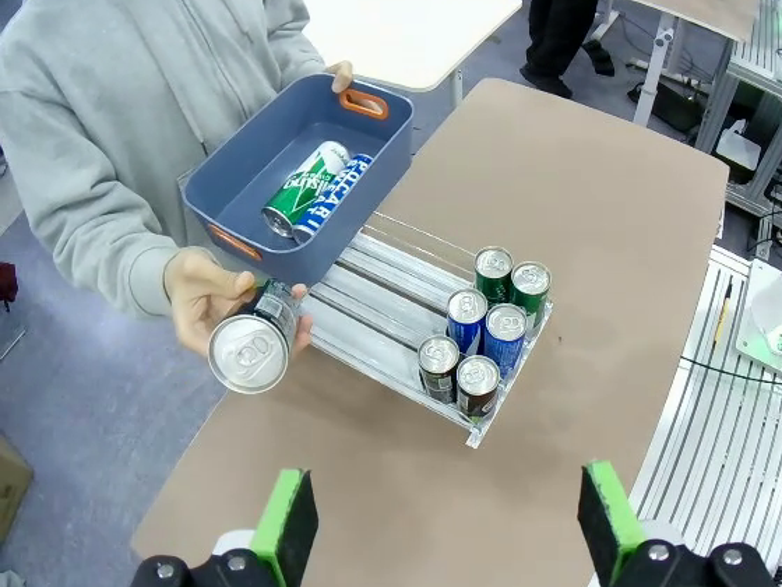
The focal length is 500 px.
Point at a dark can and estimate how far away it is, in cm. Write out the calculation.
Position in the image: (439, 352)
Edges: (419, 369), (455, 369)
Apparent size = 455 - 419 = 36 px
Real size: about 4.4 cm
Depth = focal length * real size / apparent size = 500 * 4.4 / 36 = 61.1 cm
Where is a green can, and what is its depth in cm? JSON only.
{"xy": [330, 157], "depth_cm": 58.5}
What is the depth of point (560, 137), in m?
0.976
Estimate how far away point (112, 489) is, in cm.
149.1
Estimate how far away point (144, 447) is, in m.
1.581
